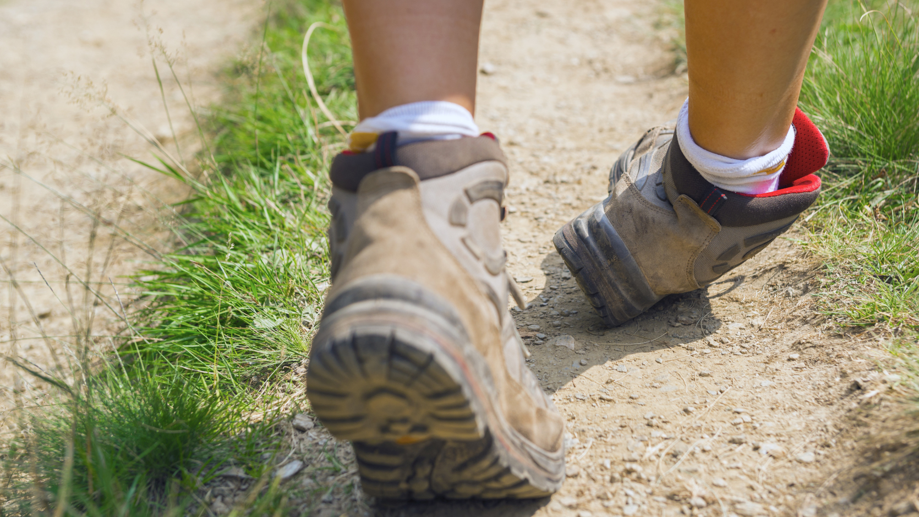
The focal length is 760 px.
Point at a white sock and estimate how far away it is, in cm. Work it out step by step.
Pixel: (416, 125)
Endpoints: (350, 133), (474, 117)
Span in pixels = sqrt((474 - 350)^2 + (133 - 117)^2) = 125 px
Actual span: about 7.4 cm
Distance = focal length * actual span / span in pixels = 760 * 7.4 / 125 = 45.0 cm
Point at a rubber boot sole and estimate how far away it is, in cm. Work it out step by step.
Pixel: (419, 407)
Endpoints: (322, 320), (543, 496)
Span in pixels = sqrt((543 - 322)^2 + (496 - 320)^2) = 283 px
Actual span: about 14.7 cm
Distance = focal length * actual span / span in pixels = 760 * 14.7 / 283 = 39.5 cm
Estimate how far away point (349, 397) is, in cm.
38.6
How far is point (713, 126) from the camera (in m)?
0.556
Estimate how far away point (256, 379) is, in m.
0.639
